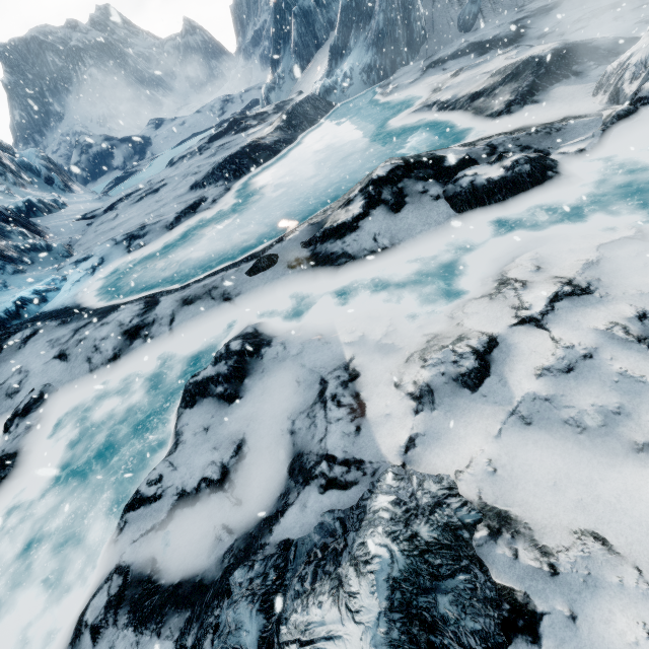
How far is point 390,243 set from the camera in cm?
650

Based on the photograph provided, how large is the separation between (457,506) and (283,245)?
664cm

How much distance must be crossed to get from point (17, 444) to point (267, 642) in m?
7.03

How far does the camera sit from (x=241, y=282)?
7.60 meters

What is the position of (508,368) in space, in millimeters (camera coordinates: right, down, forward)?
(2047, 491, 3609)

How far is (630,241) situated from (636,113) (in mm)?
4474

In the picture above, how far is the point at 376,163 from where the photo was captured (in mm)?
11156

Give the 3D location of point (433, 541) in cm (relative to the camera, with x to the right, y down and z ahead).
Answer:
(77, 152, 229)

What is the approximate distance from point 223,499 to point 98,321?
22.7 feet

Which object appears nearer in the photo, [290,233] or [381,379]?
[381,379]

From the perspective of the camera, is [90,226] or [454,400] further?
[90,226]

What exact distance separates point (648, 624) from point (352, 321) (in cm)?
418

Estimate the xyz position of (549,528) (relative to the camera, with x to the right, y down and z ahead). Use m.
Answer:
(1.78, 1.62, 2.57)

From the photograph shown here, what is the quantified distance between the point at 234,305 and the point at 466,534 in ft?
19.7

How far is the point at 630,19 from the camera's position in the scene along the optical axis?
10.9 m

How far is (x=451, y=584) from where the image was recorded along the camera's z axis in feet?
6.84

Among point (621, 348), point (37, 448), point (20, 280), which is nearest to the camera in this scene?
point (621, 348)

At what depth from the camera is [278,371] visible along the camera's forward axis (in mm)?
5113

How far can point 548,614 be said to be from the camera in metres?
2.19

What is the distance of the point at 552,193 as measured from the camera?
5996 mm

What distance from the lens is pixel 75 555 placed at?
4469 mm

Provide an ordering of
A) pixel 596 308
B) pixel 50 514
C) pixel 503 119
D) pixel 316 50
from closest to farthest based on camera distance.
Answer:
1. pixel 596 308
2. pixel 50 514
3. pixel 503 119
4. pixel 316 50

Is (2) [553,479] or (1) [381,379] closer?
(2) [553,479]
